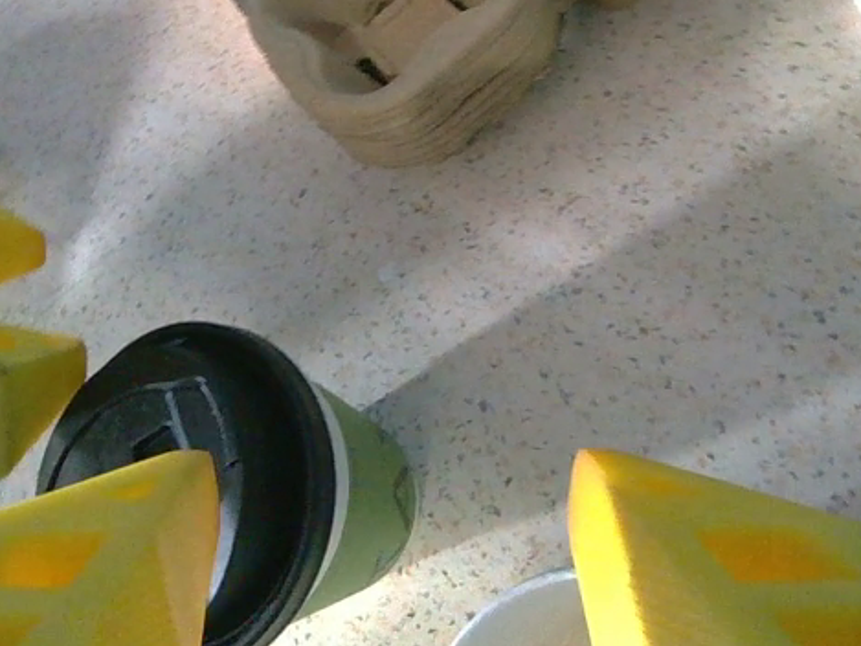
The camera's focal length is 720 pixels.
Suppose the black lid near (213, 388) was the goal and the gripper had been traveling to the right as the camera sees it. Has it overshot or stopped short?
overshot
If the robot finishes with the black lid and moves on to the brown cup carrier, is its sideways motion in the image to the right or left?
right
Suppose the brown cup carrier and the black lid were shifted, keeping their distances from the camera, so it looked straight through both. Which would be in front, the black lid or the brown cup carrier?
the black lid
After mirroring the image top-to-bottom, which would appear higher, the brown cup carrier or the black lid?
the black lid
